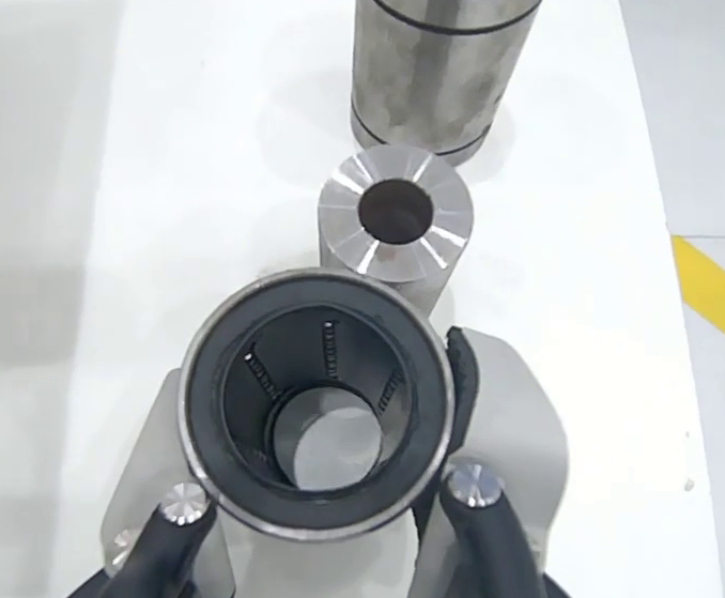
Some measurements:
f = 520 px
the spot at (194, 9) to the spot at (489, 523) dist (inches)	9.0
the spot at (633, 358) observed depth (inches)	6.6
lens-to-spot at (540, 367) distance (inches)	6.5
